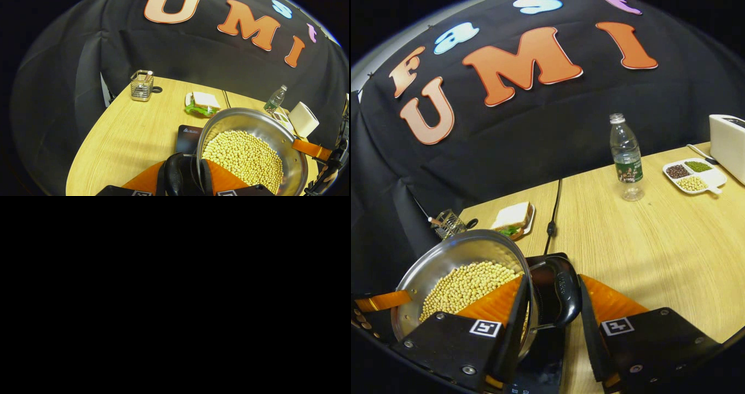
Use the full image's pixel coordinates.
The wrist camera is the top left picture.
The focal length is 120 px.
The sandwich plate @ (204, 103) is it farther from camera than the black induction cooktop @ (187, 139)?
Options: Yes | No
Yes
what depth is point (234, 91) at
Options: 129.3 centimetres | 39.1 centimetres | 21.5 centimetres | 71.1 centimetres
71.1 centimetres
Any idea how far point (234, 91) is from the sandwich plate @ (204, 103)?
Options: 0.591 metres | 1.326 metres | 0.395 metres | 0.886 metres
0.395 metres
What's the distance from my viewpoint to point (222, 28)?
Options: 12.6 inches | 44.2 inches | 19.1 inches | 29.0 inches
19.1 inches
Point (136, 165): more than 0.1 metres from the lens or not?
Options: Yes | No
Yes
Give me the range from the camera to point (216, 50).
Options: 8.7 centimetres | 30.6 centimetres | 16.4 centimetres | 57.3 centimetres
57.3 centimetres
